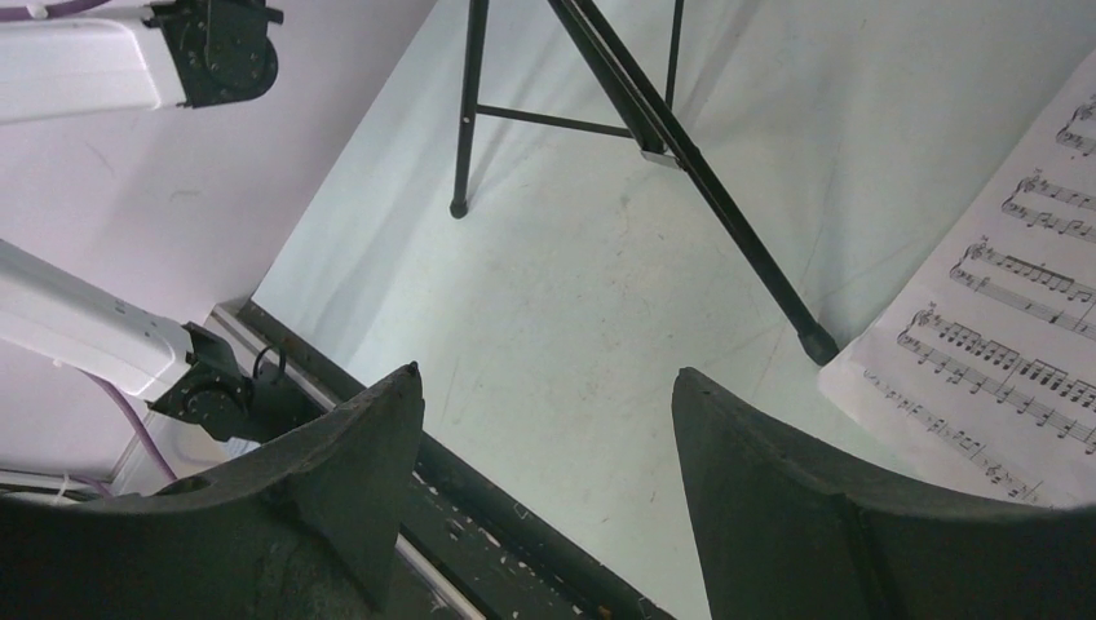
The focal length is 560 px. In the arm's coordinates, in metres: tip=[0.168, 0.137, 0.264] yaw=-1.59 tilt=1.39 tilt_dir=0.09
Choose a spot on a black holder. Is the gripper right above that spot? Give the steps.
Black holder: at (675, 147)
Where the gripper would land: (762, 497)
Offset right in the picture ≈ 0.008 m, ignoring height (the point only appears left of the landing spot because of the viewpoint)
Offset up in the picture ≈ 0.178 m
Picture right, in the arm's axes = (cos(yaw), sin(yaw)) = (cos(-1.59), sin(-1.59)) = (-0.019, -1.000)
Picture up, in the arm's axes = (-sin(yaw), cos(yaw)) = (1.000, -0.019)
Move = offset right · picture right + offset up · picture up = 0.008 · (-0.019, -1.000) + 0.178 · (1.000, -0.019) = (0.178, -0.011) m
New position = tip + move = (0.168, 0.137) + (0.178, -0.011) = (0.346, 0.126) m
Distance to move = √(0.178² + (-0.011)²) = 0.178 m
Lined up (within 0.02 m)? 0.178 ≥ 0.02, so no
